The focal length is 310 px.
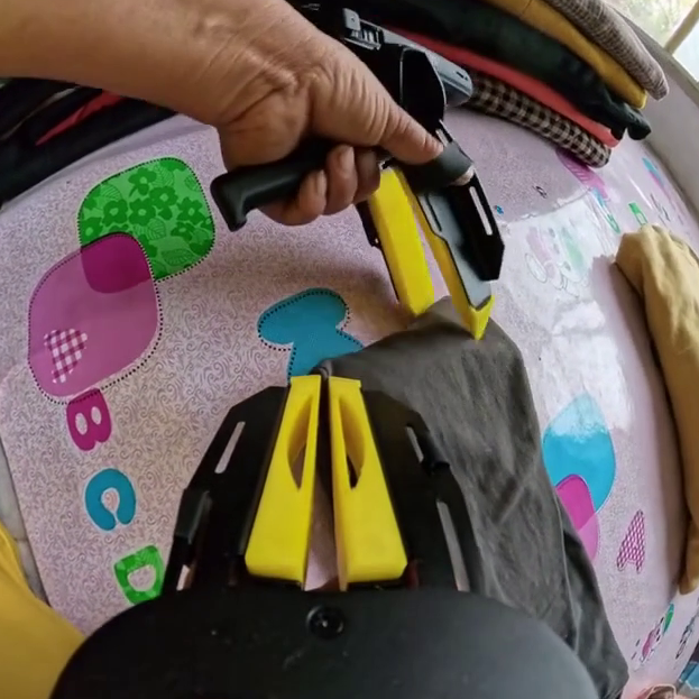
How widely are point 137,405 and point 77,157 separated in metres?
0.35

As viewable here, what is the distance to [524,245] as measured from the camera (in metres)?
0.39

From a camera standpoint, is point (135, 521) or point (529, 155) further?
point (529, 155)

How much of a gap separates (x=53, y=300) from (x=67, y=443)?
144 millimetres

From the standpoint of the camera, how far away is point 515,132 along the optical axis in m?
0.50

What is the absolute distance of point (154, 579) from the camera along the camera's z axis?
0.580 feet

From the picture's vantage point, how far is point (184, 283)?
0.864ft

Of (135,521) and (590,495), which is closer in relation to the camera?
(135,521)

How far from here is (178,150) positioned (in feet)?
0.97

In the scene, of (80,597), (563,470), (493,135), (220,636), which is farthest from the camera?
(493,135)

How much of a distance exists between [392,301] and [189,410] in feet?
0.70

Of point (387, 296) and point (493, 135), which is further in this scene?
point (493, 135)

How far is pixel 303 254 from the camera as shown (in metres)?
0.30

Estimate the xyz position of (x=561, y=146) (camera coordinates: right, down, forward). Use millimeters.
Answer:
(486, -463, 539)

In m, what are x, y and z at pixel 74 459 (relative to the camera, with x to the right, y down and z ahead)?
(-0.234, 0.090, 0.191)

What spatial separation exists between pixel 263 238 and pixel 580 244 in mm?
508

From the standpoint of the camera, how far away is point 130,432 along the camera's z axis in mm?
214

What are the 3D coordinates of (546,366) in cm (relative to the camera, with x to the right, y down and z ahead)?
(24.0, 1.6, 34.0)

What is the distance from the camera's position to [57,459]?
0.19 metres

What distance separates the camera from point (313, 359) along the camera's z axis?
274 mm

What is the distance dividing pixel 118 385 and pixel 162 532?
0.13 m

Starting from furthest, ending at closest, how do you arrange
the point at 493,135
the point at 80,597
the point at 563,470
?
the point at 493,135 > the point at 563,470 > the point at 80,597

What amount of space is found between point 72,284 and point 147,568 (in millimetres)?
275
